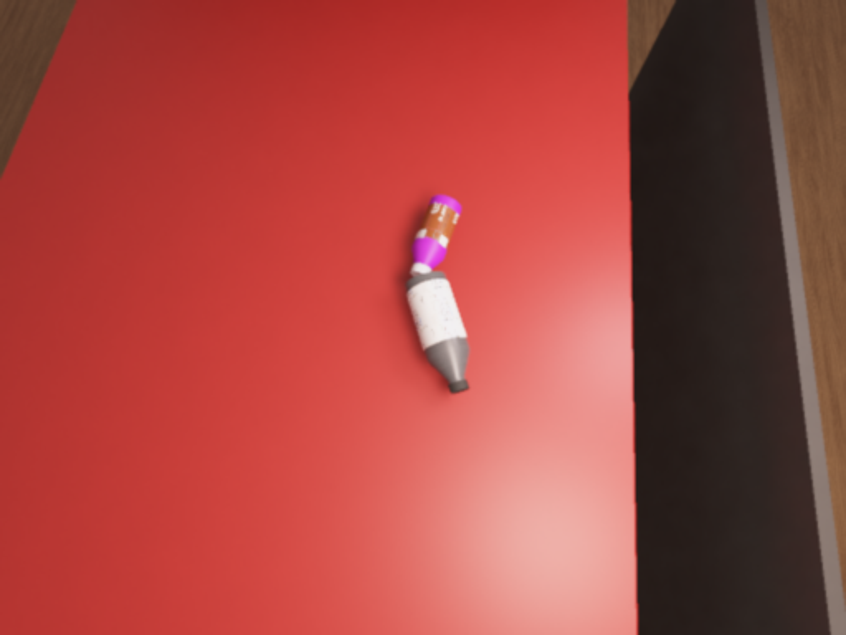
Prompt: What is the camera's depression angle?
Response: 71 deg

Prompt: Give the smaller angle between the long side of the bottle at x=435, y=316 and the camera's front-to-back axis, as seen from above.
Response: 17 deg

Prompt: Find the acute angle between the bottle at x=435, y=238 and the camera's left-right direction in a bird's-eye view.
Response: 71 deg

